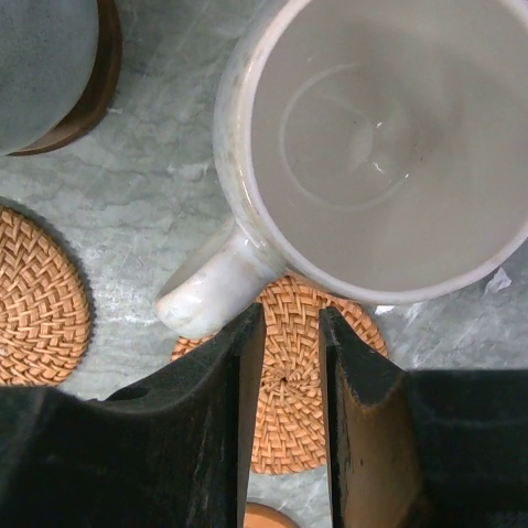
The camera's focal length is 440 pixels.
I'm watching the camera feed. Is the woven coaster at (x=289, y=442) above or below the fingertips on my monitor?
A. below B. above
A
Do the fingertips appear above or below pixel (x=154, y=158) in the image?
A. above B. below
B
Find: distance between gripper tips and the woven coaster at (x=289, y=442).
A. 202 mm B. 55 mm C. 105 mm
C
